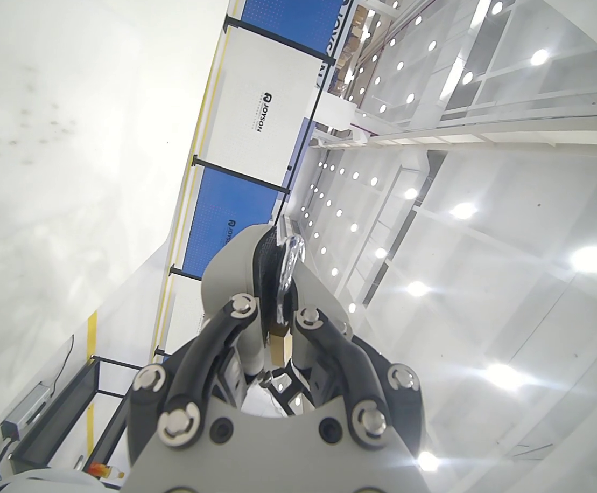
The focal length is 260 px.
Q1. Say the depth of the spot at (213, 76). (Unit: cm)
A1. roughly 265.5 cm

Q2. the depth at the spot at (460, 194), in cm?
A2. roughly 783.5 cm

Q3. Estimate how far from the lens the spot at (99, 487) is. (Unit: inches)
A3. roughly 14.8 in

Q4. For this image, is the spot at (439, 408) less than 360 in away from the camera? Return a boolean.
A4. true

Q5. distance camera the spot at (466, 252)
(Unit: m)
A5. roughly 7.207 m

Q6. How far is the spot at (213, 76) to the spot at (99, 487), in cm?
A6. roughly 321.9 cm

